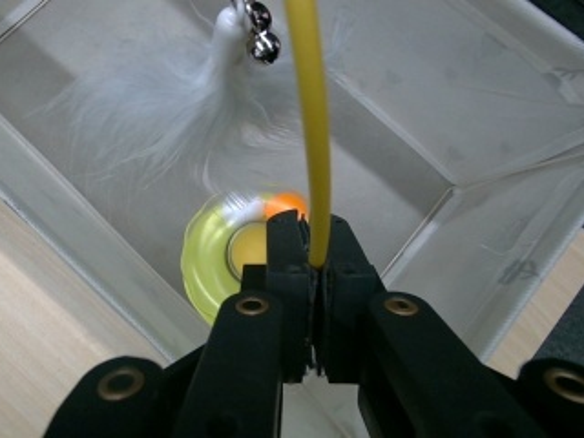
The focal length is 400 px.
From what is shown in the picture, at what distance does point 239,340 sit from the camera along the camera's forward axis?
6.5 cm

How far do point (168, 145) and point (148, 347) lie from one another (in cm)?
19.5

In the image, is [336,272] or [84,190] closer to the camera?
[336,272]

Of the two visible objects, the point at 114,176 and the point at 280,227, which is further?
the point at 114,176

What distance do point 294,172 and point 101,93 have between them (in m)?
0.210

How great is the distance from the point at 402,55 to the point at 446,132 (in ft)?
0.266

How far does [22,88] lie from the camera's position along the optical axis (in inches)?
14.97

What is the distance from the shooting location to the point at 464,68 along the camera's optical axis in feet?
0.990

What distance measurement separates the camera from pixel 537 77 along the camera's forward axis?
0.264 metres

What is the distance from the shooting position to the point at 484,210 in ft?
1.074

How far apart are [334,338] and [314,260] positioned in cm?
1.7

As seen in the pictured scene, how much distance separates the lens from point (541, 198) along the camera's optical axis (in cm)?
26.0

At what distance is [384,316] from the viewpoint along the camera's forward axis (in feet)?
0.234

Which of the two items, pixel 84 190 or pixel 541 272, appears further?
pixel 84 190

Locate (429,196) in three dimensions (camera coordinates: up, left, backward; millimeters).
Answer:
(23, -137, -406)

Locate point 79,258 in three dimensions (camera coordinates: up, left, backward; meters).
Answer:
(-0.020, 0.107, -0.192)

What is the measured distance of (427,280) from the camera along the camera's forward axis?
0.318 metres

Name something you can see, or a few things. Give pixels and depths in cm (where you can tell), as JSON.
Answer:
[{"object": "thin yellow wand", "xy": [307, 117]}, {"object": "yellow toy", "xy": [210, 261]}, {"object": "white feather", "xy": [157, 110], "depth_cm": 39.1}, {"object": "small metal bell", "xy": [263, 42]}]
